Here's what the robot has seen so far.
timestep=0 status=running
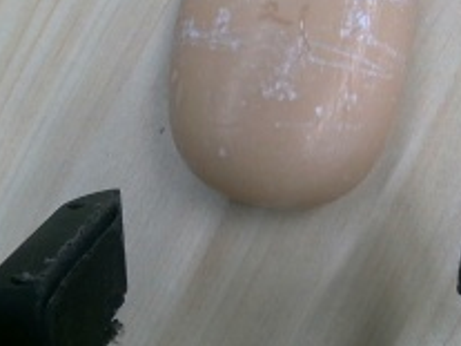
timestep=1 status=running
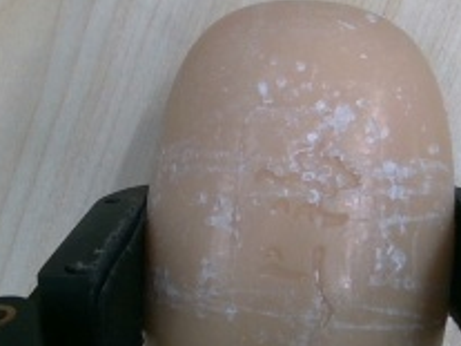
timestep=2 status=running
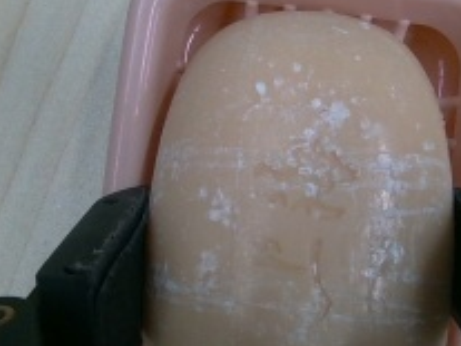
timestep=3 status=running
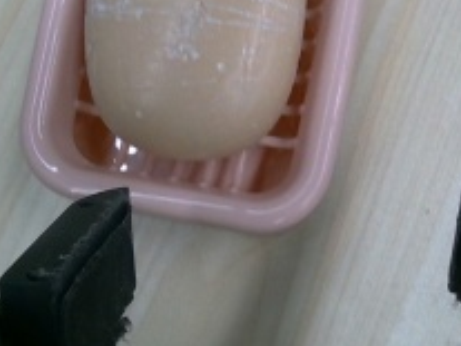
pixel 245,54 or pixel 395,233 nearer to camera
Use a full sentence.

Pixel 245,54 and pixel 395,233 differ in depth, and the closer of them is pixel 245,54.

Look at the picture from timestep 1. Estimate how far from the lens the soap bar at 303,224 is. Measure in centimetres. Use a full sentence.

Relative to the camera, the soap bar at 303,224 sits at a depth of 7.2 centimeters.

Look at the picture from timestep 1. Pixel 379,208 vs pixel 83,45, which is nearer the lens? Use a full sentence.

In the depth comparison of pixel 379,208 and pixel 83,45, the closer one is pixel 379,208.

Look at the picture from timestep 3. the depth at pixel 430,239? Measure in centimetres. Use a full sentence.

In camera coordinates, pixel 430,239 has a depth of 15.1 centimeters.

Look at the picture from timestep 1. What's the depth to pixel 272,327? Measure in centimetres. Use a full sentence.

The camera is separated from pixel 272,327 by 7.1 centimeters.

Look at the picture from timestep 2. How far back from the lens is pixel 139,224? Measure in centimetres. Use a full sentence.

The distance from the camera to pixel 139,224 is 8.4 centimeters.

